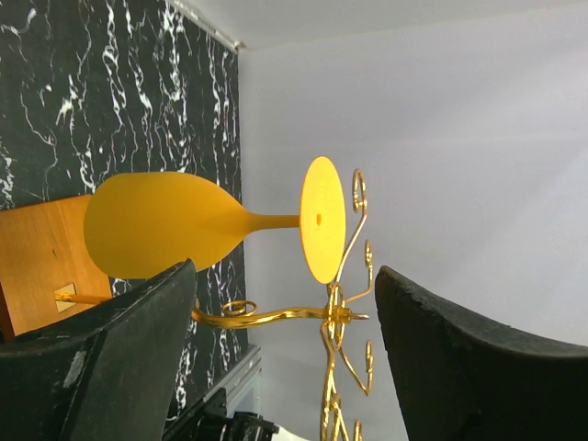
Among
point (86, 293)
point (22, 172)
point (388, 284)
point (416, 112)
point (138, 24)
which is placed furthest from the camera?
point (416, 112)

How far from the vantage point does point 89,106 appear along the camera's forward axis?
44.2 cm

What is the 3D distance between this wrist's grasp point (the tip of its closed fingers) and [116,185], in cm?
16.4

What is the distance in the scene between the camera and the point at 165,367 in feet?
0.372

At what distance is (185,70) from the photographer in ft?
2.072

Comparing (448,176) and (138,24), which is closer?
(138,24)

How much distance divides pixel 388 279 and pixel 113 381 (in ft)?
0.293

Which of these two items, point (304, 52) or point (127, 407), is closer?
point (127, 407)

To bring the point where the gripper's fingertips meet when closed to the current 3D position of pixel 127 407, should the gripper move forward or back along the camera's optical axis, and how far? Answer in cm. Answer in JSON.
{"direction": "back", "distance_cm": 6.3}

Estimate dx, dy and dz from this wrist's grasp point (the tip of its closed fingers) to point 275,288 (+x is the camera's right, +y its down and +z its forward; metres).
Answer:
(-0.028, 0.140, 0.730)

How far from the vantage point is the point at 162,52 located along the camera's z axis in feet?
1.874

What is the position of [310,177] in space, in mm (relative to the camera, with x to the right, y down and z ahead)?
(13, -24, 194)

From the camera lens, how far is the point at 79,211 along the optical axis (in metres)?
0.405

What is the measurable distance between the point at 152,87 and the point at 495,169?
25.39 inches

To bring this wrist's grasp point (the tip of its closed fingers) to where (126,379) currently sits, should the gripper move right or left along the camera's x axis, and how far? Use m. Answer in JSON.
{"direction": "left", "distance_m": 0.037}

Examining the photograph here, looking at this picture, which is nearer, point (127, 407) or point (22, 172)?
point (127, 407)

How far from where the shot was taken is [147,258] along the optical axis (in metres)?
0.241

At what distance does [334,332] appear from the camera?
0.299 meters

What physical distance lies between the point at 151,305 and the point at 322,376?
86.2cm

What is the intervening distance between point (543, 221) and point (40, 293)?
0.811 m

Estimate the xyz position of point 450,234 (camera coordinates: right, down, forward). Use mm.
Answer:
(338, 25, 743)

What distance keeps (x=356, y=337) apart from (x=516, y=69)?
64.4 cm

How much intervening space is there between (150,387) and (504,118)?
0.790 meters

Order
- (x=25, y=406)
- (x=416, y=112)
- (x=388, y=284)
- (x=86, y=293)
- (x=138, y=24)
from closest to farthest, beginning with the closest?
1. (x=25, y=406)
2. (x=388, y=284)
3. (x=86, y=293)
4. (x=138, y=24)
5. (x=416, y=112)

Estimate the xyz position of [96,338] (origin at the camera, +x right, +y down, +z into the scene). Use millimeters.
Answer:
(-40, 24, 74)

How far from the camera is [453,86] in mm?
722

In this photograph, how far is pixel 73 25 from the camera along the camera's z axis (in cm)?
42.0
